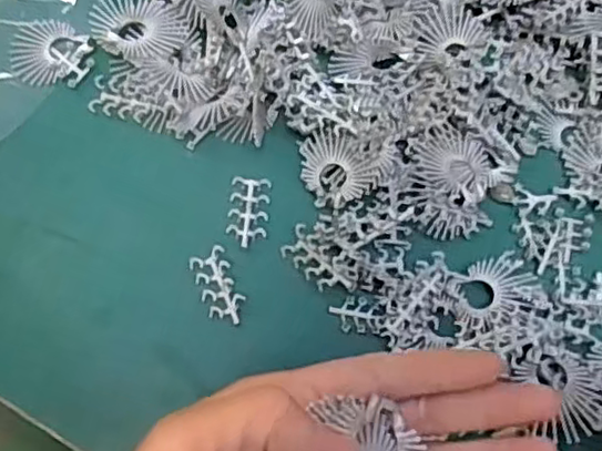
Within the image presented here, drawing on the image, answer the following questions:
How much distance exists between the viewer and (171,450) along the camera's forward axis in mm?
191

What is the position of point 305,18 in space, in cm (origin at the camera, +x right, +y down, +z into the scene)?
(0.2, -11.1, 38.5)

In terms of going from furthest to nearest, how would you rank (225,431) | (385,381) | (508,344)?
1. (508,344)
2. (385,381)
3. (225,431)

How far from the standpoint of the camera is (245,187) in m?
0.38

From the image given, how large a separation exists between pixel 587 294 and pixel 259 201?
17.1cm

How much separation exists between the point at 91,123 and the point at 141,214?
0.195 feet

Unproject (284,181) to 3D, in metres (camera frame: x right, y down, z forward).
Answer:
(-0.009, -0.024, 0.386)

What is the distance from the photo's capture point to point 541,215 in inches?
15.15

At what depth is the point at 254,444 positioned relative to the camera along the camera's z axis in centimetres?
19.7

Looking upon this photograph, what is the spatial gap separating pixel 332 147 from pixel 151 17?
121mm

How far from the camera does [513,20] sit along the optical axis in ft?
1.34

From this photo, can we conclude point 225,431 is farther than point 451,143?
No

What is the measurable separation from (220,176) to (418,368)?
18.5cm

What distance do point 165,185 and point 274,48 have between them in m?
0.09

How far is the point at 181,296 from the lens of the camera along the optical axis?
365 millimetres

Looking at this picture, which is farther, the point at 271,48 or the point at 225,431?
the point at 271,48

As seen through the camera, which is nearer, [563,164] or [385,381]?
[385,381]

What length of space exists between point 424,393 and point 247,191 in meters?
0.18

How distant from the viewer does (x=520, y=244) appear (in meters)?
0.38

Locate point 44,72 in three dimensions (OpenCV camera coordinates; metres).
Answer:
(-0.143, -0.085, 0.393)

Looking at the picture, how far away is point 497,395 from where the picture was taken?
23.3 centimetres

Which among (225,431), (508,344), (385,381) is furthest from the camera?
(508,344)

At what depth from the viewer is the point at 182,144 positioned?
387 mm
